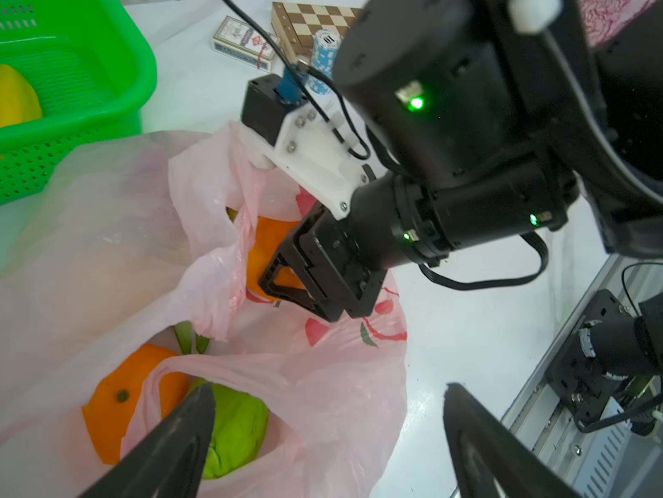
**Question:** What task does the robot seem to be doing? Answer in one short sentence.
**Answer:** Robot arms seem to be handling a plastic bag with colourful produce-like items in it.

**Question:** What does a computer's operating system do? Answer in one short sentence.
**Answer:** It manages the computer's hardware and lets other programs run on it.

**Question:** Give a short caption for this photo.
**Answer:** Robot arms at work on a white table

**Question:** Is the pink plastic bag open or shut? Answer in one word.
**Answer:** Open

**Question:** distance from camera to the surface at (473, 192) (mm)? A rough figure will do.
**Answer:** 131

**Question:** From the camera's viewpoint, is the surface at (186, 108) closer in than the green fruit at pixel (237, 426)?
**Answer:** No.

